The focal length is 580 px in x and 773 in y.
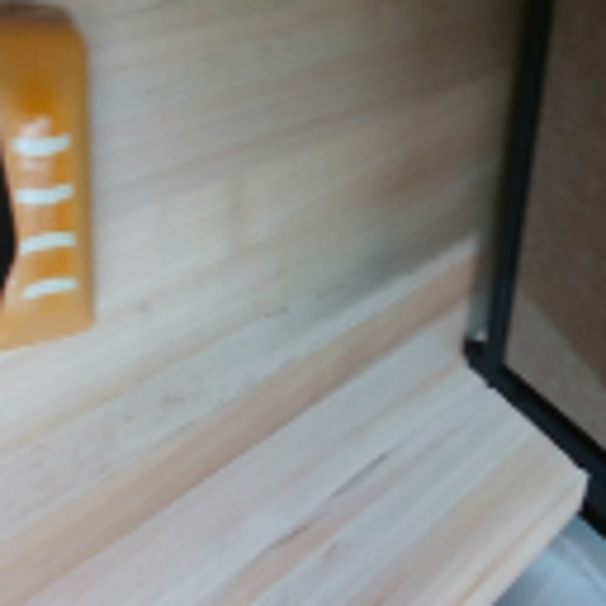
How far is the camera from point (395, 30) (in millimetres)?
354

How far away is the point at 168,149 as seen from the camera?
0.29 m

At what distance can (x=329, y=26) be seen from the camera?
32.4 centimetres

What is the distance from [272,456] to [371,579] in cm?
18.6

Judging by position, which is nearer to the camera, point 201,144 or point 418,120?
point 201,144

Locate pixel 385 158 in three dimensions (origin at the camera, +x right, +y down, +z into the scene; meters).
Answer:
(0.053, -0.070, 0.381)

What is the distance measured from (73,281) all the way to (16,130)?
52 millimetres

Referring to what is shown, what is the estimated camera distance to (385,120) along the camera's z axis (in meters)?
0.37

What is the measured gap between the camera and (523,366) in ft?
1.56

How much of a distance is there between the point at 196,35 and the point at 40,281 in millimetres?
112

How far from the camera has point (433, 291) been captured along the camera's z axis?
0.46m

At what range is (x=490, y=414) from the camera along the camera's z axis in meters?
0.57

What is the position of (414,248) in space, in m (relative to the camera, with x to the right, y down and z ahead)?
(0.080, -0.029, 0.426)

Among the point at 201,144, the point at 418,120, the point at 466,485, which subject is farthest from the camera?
the point at 466,485

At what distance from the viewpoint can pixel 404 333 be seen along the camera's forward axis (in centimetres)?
44.9

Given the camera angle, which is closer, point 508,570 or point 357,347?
point 357,347

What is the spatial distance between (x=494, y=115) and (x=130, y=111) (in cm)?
27.9

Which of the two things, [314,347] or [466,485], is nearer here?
[314,347]

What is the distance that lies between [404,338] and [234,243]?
0.578 feet

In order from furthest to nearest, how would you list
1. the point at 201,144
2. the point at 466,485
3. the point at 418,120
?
the point at 466,485 → the point at 418,120 → the point at 201,144

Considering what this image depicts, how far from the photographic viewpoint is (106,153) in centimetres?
27.0

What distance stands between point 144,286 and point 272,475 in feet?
0.50

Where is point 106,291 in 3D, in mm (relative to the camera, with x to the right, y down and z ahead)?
(-97, -4, 290)
